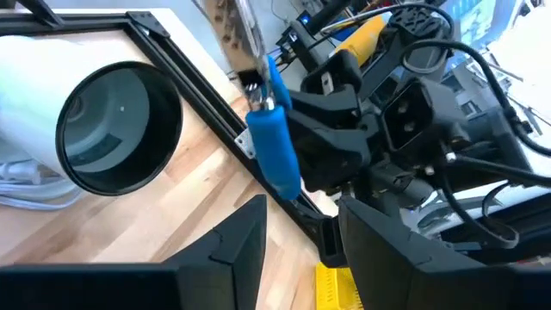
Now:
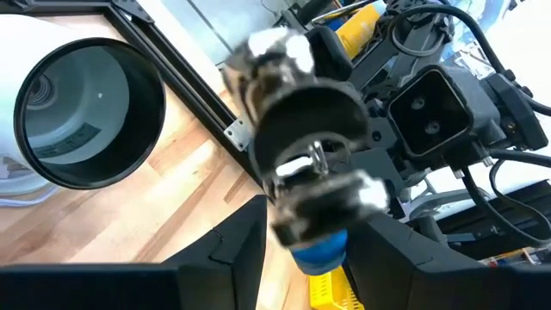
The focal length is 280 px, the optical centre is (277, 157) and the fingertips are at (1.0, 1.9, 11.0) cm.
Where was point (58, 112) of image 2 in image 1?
[85, 124]
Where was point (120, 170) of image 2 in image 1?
[141, 178]
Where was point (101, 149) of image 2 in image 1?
[123, 158]
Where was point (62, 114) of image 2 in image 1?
[88, 126]
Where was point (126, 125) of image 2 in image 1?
[146, 136]
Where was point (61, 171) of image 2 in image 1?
[90, 179]
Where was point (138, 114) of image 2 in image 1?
[157, 127]
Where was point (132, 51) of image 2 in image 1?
[154, 71]
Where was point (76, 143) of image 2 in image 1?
[100, 152]
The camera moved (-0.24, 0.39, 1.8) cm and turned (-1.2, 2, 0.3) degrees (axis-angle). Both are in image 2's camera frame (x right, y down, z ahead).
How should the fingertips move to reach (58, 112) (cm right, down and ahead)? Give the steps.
Match in image 1: (85, 124)
Lens distortion: small, but there's too little parallax to triangulate reliably
Depth by eye ~ 25.5 cm
Right of the camera ~ -20.2 cm
Down from the camera ~ -4.2 cm
From the fingertips = (right, down, depth) - fingertips = (-20.2, -4.2, 25.5) - (1.0, 1.9, 11.0) = (-21.2, -6.1, 14.5) cm
Would closing now pinch that exact spot? no
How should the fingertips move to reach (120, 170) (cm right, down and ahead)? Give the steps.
Match in image 1: (141, 178)
Lens distortion: small
With the camera's turn undone = (141, 178) rotated by (1.2, -2, -0.3) degrees = (129, 173)
Parallax in x = 129 - 120 = 9 px, too small to triangulate
Depth by eye ~ 22.7 cm
Right of the camera ~ -12.9 cm
Down from the camera ~ 1.0 cm
From the fingertips = (right, down, depth) - fingertips = (-12.9, 1.0, 22.7) - (1.0, 1.9, 11.0) = (-13.9, -0.9, 11.7) cm
Would closing now pinch that exact spot? no
